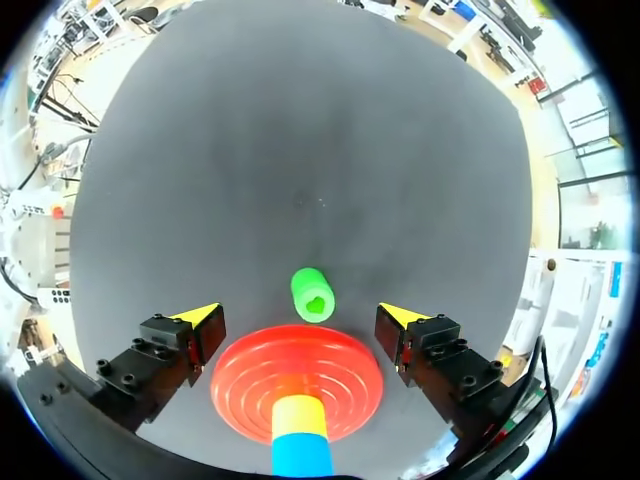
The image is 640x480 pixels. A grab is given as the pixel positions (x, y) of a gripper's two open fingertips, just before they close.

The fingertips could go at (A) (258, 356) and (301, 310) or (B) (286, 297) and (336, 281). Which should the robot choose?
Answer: B

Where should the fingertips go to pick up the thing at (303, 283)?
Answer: [[280, 297], [342, 280]]

